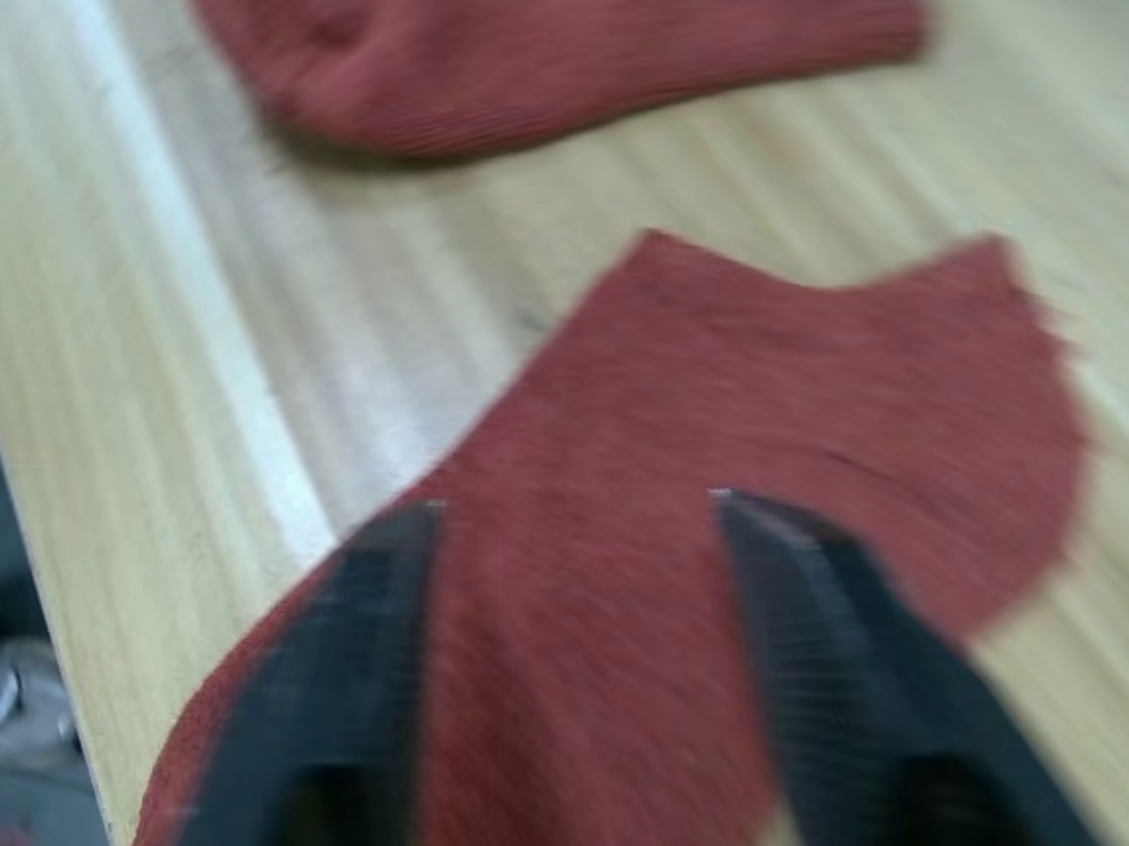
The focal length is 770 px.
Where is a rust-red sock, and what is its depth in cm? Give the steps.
Pixel: (408, 62)
Opposite edges: (232, 61), (890, 61)
Size in the image = 890 - 232 = 658 px
Actual size ~ 14.9 cm
Distance from the camera = focal length * actual size / size in the image = 770 * 14.9 / 658 = 17.4 cm
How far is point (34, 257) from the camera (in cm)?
17.3
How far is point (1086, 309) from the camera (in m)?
0.146
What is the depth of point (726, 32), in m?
0.175
